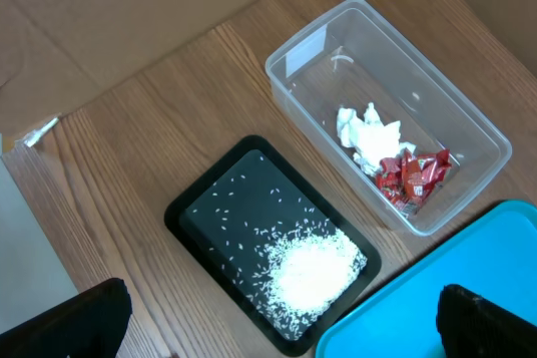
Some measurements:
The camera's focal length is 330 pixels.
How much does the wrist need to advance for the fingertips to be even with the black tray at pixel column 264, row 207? Approx. 356 mm.
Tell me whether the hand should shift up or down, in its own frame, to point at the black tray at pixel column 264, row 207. Down.
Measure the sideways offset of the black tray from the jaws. 30 mm left.
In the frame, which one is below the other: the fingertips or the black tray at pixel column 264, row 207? The fingertips.
